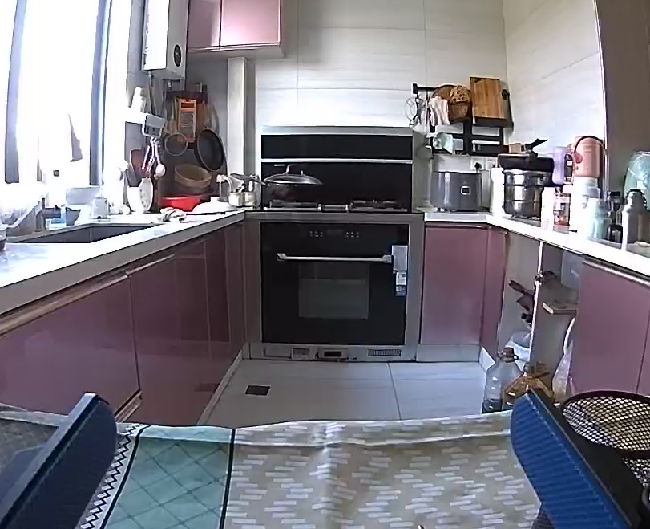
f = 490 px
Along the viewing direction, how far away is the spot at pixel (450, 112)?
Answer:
2.82 metres
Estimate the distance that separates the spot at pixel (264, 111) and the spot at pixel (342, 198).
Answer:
0.75 metres
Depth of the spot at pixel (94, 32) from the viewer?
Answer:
2.10 metres
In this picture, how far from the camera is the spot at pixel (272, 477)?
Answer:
0.36 metres
